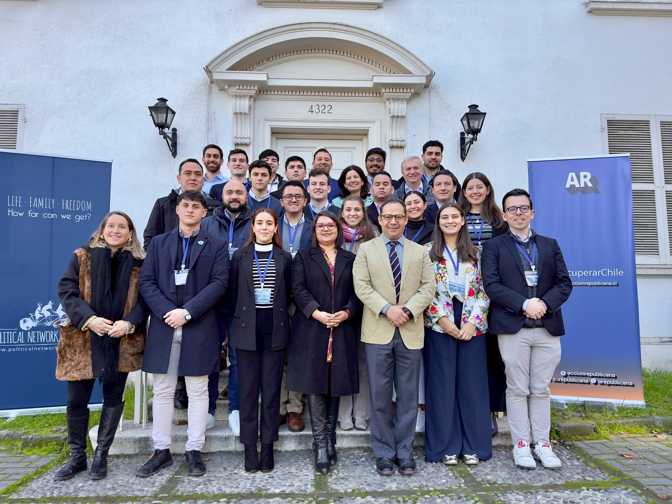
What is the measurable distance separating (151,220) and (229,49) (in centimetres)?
313

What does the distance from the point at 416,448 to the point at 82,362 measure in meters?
2.65

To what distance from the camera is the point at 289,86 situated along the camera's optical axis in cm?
632

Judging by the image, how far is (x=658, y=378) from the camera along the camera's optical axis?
5785mm

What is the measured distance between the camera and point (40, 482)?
3.07 m

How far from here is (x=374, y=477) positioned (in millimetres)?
3066

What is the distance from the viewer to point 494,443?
3.64 meters

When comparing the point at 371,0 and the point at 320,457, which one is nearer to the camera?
the point at 320,457

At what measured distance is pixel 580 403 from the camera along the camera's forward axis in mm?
4664

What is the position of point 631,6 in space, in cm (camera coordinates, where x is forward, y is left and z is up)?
(652, -441, 367)

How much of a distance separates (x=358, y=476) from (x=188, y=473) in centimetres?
121

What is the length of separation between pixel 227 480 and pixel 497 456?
207cm

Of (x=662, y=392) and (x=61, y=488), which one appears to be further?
(x=662, y=392)

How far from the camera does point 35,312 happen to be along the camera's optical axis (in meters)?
4.41

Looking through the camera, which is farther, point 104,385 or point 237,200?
point 237,200

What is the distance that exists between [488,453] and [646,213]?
5226 mm

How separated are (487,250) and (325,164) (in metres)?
2.33

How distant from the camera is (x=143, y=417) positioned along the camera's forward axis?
12.1 ft

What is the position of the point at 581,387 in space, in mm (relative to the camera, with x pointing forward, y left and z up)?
(4734, -2659, -1467)

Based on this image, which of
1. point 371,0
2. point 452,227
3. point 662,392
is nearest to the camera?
point 452,227

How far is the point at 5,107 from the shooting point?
611 cm

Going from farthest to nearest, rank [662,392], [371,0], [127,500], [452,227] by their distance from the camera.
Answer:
1. [371,0]
2. [662,392]
3. [452,227]
4. [127,500]

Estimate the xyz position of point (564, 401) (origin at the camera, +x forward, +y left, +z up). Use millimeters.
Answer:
(4715, -2471, -1614)
